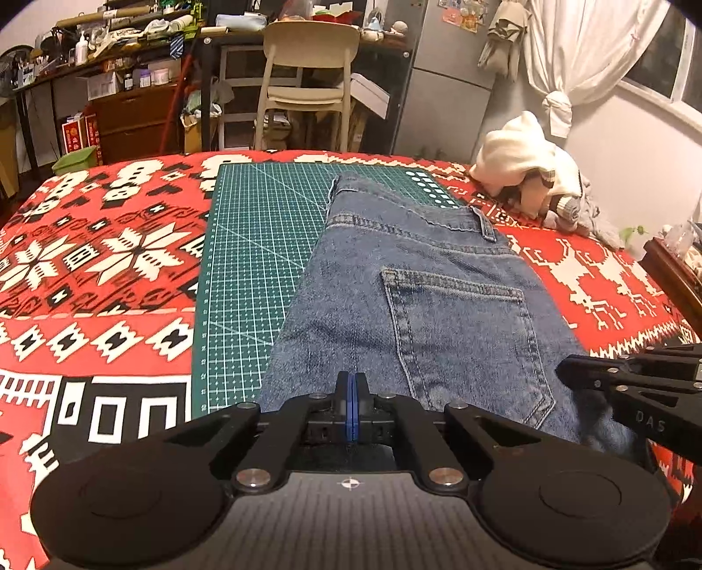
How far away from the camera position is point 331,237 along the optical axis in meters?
0.214

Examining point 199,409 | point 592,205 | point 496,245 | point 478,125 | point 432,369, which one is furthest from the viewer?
point 478,125

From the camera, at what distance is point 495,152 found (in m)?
0.387

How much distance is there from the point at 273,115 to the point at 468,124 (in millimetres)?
1065

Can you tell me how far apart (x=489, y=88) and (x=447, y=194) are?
157.3cm

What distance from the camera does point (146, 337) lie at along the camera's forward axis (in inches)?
7.21

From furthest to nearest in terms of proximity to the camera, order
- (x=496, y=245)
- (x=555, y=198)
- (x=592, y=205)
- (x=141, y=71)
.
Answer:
(x=141, y=71)
(x=592, y=205)
(x=555, y=198)
(x=496, y=245)

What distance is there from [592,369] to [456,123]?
1.773 m

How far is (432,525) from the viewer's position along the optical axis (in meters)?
0.046

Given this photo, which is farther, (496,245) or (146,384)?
(496,245)

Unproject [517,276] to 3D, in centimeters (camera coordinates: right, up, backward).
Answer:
(14.1, 2.4, -25.1)

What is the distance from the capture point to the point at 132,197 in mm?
303

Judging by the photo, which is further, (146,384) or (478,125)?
(478,125)

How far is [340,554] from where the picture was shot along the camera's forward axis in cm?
4.0

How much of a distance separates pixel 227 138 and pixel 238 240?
70.73 inches

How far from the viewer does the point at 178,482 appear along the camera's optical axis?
0.171 ft

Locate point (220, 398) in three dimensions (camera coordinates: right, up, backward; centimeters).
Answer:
(-7.2, -5.1, -16.4)

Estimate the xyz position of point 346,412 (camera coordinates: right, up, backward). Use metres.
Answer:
(-0.001, -0.037, -0.108)

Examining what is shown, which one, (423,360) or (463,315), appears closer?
(423,360)

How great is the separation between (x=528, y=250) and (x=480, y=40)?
1596 millimetres

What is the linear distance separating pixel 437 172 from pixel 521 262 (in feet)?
0.914

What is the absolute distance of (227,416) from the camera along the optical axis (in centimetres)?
8.6

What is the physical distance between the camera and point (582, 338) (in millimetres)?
248
